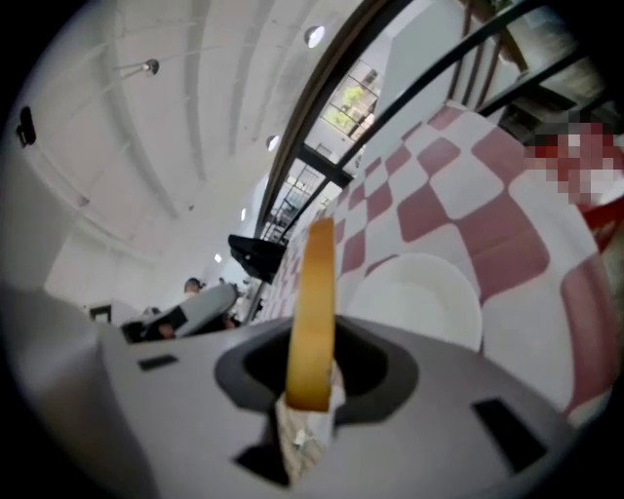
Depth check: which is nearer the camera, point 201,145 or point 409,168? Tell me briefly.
Point 409,168 is closer to the camera.
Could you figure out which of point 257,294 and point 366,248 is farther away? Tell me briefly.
I'd go with point 257,294.
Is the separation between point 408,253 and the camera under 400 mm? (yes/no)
Yes.
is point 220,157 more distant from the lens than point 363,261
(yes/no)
Yes.
